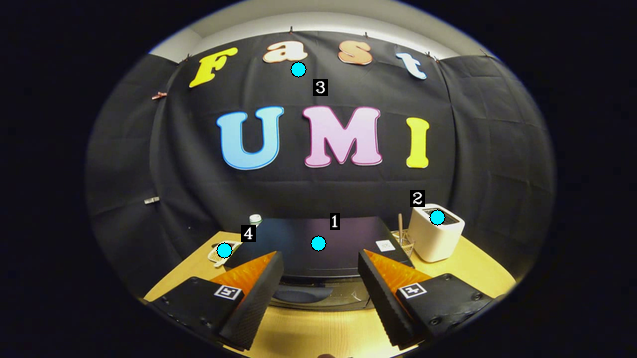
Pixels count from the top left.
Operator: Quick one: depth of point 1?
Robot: 31.4 centimetres from the camera.
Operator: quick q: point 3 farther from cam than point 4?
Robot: yes
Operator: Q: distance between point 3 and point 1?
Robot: Looks like 83.4 centimetres.
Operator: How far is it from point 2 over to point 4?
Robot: I'd say 77.0 centimetres.
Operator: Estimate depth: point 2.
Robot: It's roughly 43.3 centimetres from the lens.
